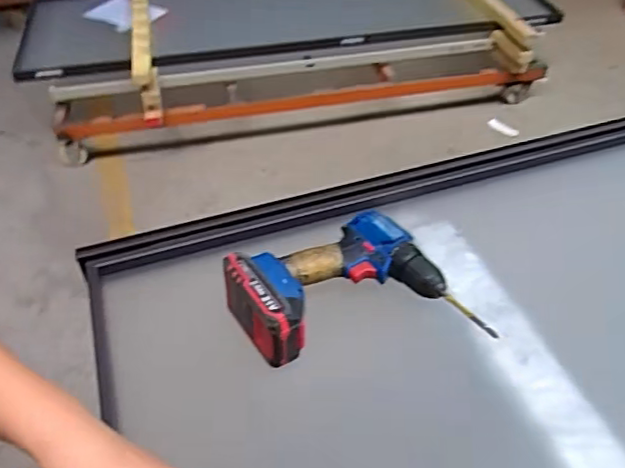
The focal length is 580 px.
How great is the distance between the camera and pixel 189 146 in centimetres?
240.6

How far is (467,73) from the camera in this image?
2435 millimetres

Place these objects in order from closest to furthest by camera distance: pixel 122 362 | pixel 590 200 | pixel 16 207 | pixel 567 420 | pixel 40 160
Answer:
pixel 567 420, pixel 122 362, pixel 590 200, pixel 16 207, pixel 40 160

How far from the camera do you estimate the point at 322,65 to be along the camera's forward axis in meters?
2.342

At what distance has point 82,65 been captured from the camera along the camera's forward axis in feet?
7.048

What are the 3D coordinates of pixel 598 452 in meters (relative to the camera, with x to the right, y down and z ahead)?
(0.276, 0.211, 0.559)

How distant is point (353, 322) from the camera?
2.324 feet

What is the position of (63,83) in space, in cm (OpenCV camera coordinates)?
(-93.5, -56.6, 218.0)

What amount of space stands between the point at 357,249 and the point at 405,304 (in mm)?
86

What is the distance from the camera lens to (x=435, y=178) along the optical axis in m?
0.827

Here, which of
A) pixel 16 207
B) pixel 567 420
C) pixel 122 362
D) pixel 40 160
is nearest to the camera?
pixel 567 420

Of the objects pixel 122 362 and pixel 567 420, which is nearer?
pixel 567 420

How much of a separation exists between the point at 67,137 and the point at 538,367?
2009mm

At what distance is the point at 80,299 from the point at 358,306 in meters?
1.412

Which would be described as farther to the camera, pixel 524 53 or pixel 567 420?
pixel 524 53

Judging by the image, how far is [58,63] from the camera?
214.7cm

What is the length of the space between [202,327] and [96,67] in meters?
1.723

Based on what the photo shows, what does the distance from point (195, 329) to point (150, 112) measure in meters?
1.535

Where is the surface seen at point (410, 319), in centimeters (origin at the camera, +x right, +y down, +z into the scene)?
(11.5, 10.1, 68.2)

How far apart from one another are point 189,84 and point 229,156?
0.321 meters

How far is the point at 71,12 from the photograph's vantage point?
8.155 ft

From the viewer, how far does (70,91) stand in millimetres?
2188

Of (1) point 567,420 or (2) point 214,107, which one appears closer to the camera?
(1) point 567,420
